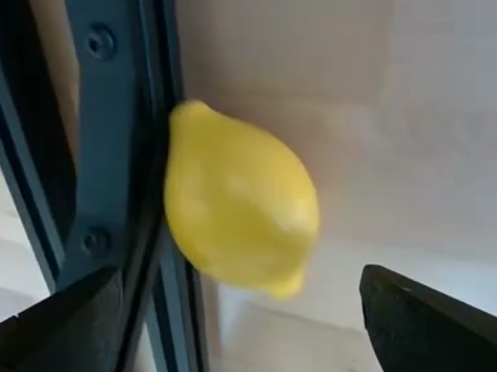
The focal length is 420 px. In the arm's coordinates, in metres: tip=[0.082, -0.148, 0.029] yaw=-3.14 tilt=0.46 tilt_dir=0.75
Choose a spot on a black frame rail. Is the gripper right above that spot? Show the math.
Black frame rail: at (114, 166)
Going straight down, the gripper lands at: (232, 275)
Error right in the picture ≈ -0.033 m
Error up in the picture ≈ 0.026 m
Picture right, in the arm's axes = (cos(yaw), sin(yaw)) = (cos(-3.14), sin(-3.14)) = (-1.000, -0.002)
Picture up, in the arm's axes = (-sin(yaw), cos(yaw)) = (0.002, -1.000)
Move = error right * picture right + error up * picture up = -0.033 * (-1.000, -0.002) + 0.026 * (0.002, -1.000) = (0.033, -0.026) m
New position = tip + move = (0.082, -0.148) + (0.033, -0.026) = (0.115, -0.174) m
Length of the move = sqrt(0.033^2 + (-0.026)^2) = 0.042 m
Lined up (within 0.02 m)? 0.042 >= 0.02, so no
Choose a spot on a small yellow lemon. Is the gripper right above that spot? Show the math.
Small yellow lemon: at (241, 215)
Going straight down, the gripper lands at: (232, 275)
Error right in the picture ≈ 0.000 m
Error up in the picture ≈ 0.017 m
Picture right, in the arm's axes = (cos(yaw), sin(yaw)) = (cos(-3.14), sin(-3.14)) = (-1.000, -0.002)
Picture up, in the arm's axes = (-sin(yaw), cos(yaw)) = (0.002, -1.000)
Move = error right * picture right + error up * picture up = 0.000 * (-1.000, -0.002) + 0.017 * (0.002, -1.000) = (0.000, -0.017) m
New position = tip + move = (0.082, -0.148) + (0.000, -0.017) = (0.082, -0.165) m
Length of the move = sqrt(0.000^2 + (-0.017)^2) = 0.017 m
Lined up (within 0.02 m)? 0.017 < 0.02, so yes
